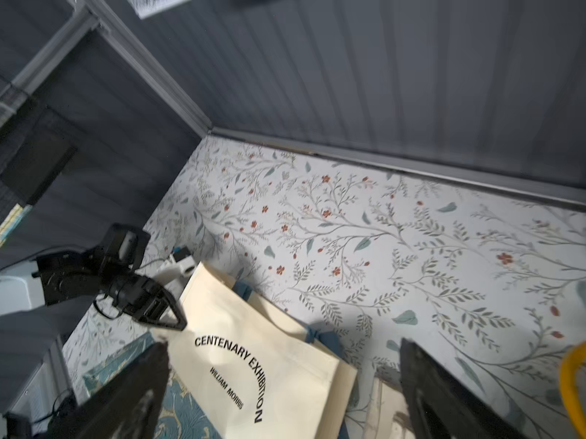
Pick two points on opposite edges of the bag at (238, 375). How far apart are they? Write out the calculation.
Real size ~ 15.6 cm
Edges: (208, 419), (274, 325)
Size in pixels = sqrt((274 - 208)**2 + (419 - 325)**2) = 115 px
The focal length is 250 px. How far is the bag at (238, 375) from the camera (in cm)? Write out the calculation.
Depth = focal length * real size / size in pixels = 250 * 15.6 / 115 = 33.9 cm
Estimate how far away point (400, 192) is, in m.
0.419
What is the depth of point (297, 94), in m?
0.485
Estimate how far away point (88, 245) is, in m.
0.713
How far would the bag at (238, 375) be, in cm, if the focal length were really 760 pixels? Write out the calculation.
Depth = focal length * real size / size in pixels = 760 * 15.6 / 115 = 103.1 cm
